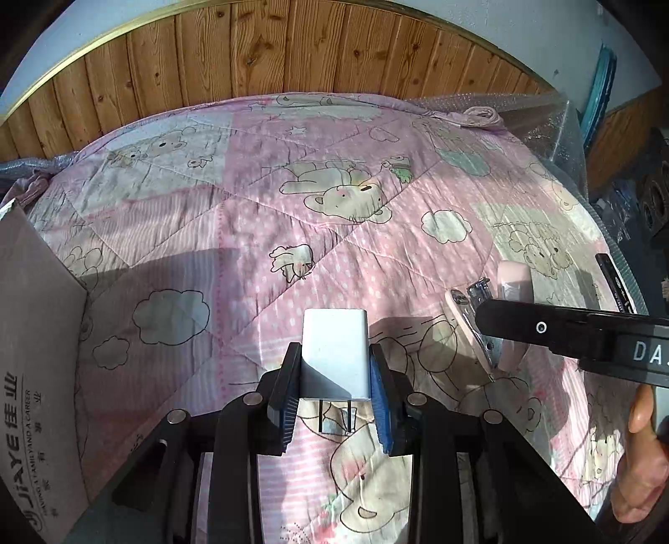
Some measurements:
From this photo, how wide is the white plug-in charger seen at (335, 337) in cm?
The white plug-in charger seen at (335, 337): about 3 centimeters.
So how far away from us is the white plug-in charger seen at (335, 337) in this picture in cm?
Approximately 11 centimeters.
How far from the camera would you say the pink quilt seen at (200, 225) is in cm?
21 centimeters, roughly.
